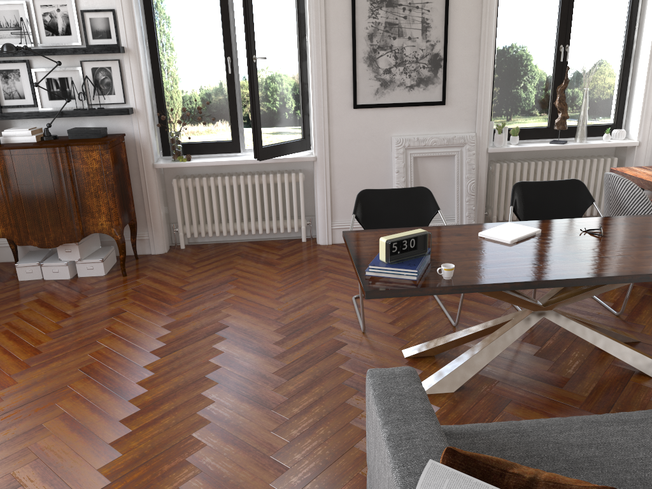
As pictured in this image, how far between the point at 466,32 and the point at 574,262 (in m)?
3.11

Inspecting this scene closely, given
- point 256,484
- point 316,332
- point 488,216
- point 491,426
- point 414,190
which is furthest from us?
point 488,216

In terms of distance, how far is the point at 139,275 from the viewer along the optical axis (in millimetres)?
5104

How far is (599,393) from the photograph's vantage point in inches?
122

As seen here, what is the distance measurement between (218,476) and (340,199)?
11.5 ft

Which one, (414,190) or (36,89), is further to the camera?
(36,89)

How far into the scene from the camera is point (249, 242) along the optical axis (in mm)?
5909

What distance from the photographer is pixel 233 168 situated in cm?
584

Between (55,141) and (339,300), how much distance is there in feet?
9.08

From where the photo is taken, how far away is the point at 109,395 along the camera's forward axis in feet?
10.7

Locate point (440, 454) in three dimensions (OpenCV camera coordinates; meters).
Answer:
(0.35, 0.60, 1.71)

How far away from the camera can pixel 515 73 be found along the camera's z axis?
5.65 meters

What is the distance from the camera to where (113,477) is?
8.55ft

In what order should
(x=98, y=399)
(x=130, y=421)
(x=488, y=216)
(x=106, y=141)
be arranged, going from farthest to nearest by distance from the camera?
(x=488, y=216)
(x=106, y=141)
(x=98, y=399)
(x=130, y=421)

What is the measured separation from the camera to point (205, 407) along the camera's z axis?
3.11 meters

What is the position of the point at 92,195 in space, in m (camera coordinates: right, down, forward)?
(-1.99, -0.53, 4.81)

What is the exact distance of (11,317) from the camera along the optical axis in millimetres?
4330

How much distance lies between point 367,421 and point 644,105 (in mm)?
4963

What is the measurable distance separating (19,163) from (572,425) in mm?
4456

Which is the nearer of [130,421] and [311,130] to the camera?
[130,421]

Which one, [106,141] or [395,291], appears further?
[106,141]

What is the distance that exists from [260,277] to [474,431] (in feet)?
9.83

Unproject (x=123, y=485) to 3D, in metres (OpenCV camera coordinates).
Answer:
(-0.91, 1.03, 2.55)
